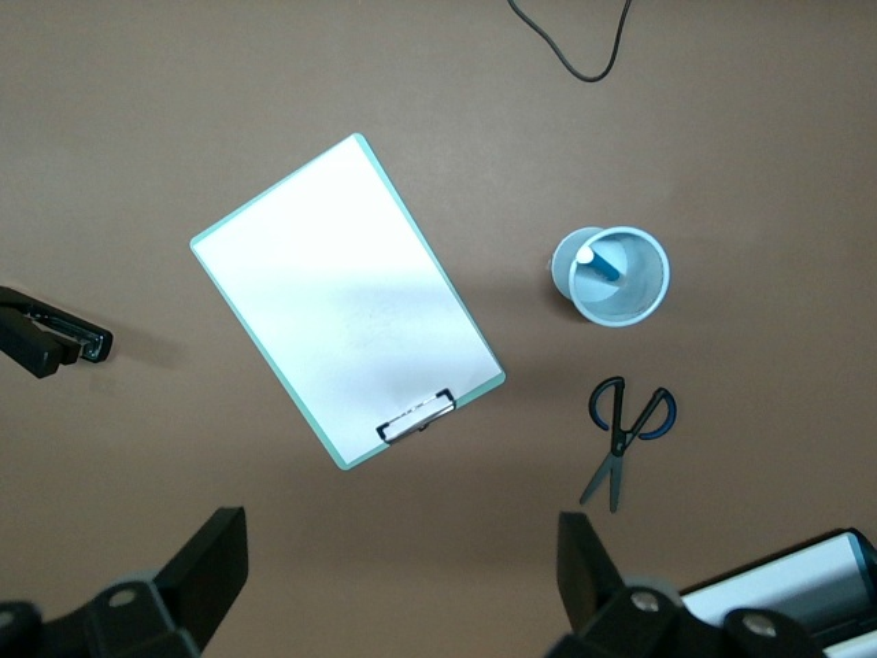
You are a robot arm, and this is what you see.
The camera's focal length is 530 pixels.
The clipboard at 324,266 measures 22.2 centimeters across.
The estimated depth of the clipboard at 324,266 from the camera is 57.5 centimeters.
